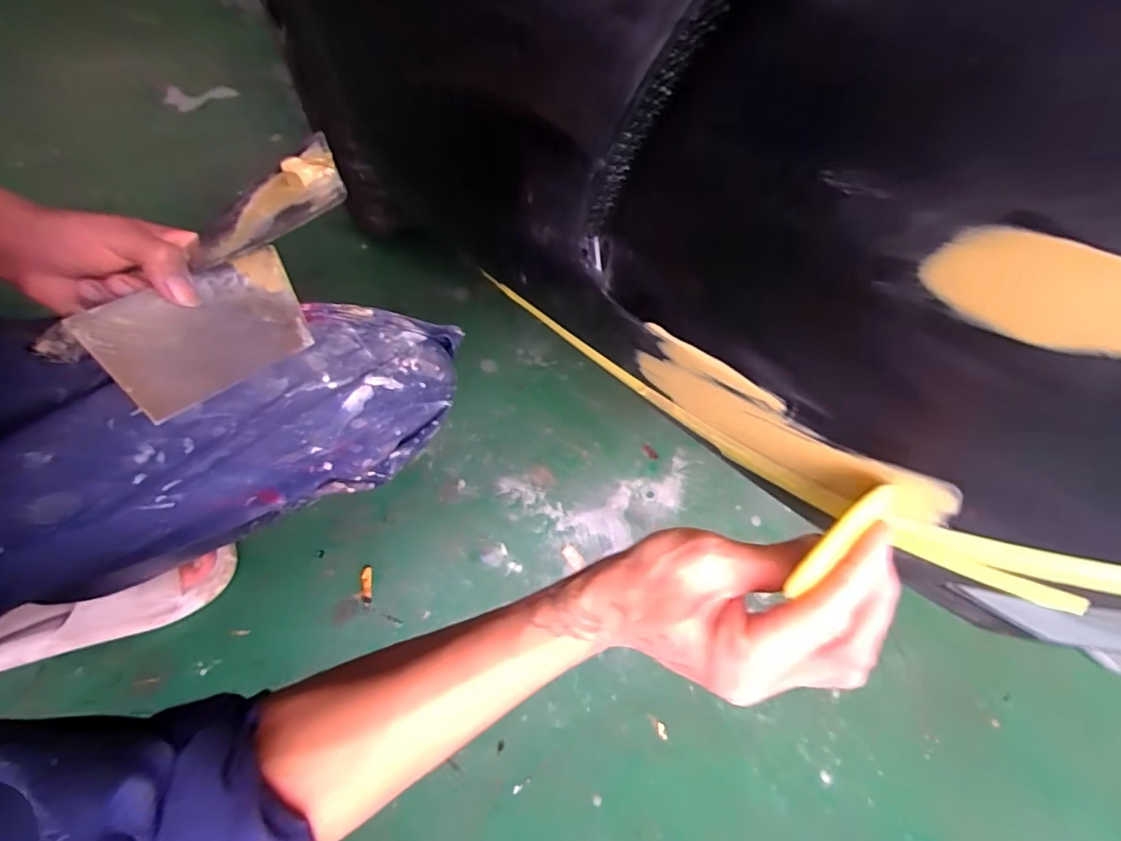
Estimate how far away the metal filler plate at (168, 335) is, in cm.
33.5
